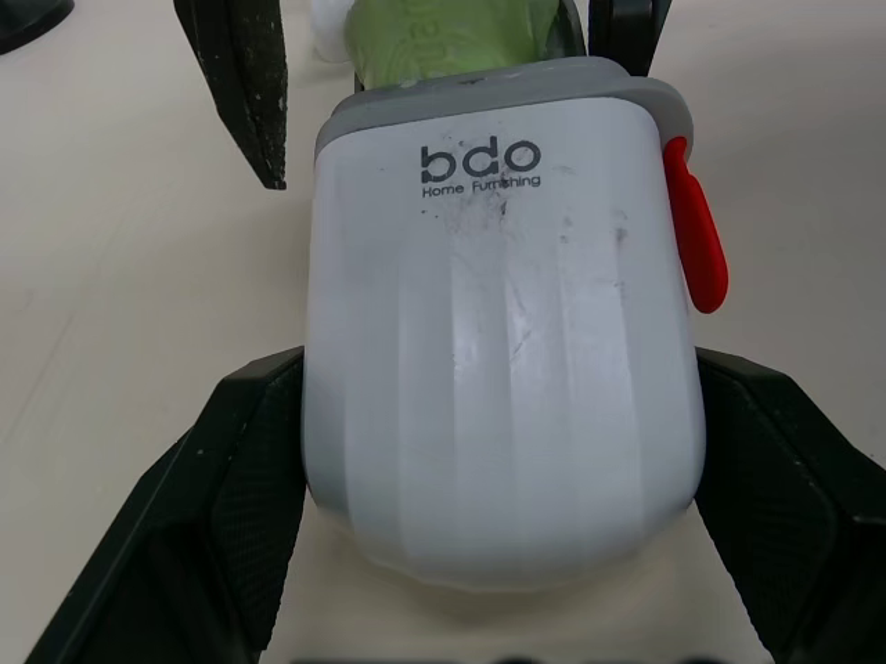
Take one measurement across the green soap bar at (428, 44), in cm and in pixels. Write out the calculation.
Real size ~ 4.1 cm
Edges: (348, 44), (544, 44)
Apparent size = 544 - 348 = 196 px
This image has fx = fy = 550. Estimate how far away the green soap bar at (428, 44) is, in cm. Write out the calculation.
Distance from the camera = focal length * real size / apparent size = 550 * 4.1 / 196 = 11.5 cm
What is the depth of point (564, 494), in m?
0.07
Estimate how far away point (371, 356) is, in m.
0.08
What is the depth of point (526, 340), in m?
0.08
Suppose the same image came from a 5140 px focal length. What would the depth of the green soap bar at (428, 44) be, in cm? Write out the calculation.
Distance from the camera = focal length * real size / apparent size = 5140 * 4.1 / 196 = 107.5 cm
